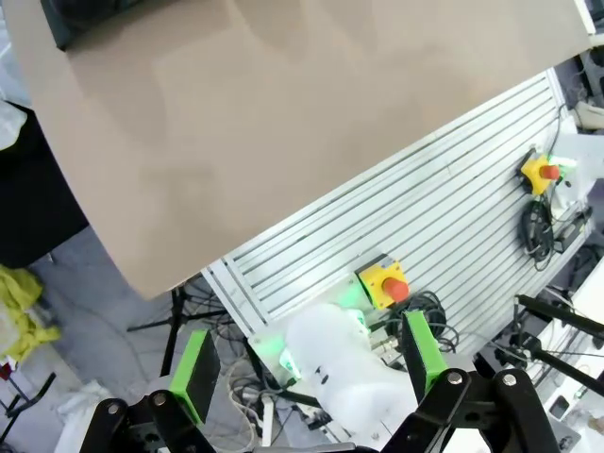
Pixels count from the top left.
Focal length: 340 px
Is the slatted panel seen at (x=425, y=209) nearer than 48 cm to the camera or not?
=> Nope.
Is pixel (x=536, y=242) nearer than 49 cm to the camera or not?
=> Nope.
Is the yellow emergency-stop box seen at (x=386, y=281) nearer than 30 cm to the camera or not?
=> Nope.
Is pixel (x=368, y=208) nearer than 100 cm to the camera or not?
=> Yep.
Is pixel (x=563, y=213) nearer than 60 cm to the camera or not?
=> Nope.
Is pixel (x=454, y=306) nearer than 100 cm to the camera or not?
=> Yep.
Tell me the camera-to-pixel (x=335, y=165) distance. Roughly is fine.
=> 47 cm.
